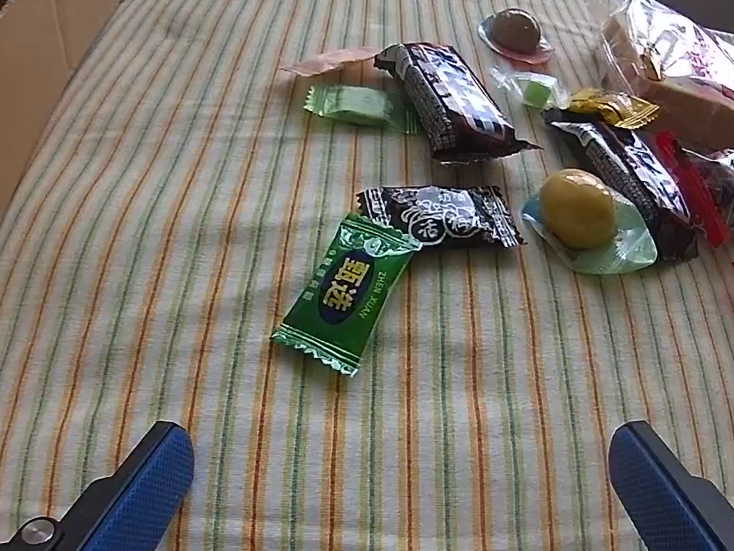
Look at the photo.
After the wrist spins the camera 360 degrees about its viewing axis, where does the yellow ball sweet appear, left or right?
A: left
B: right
B

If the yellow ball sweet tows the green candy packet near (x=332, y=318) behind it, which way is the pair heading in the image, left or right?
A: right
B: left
A

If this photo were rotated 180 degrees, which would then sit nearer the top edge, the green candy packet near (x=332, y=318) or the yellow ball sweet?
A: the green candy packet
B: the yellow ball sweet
A

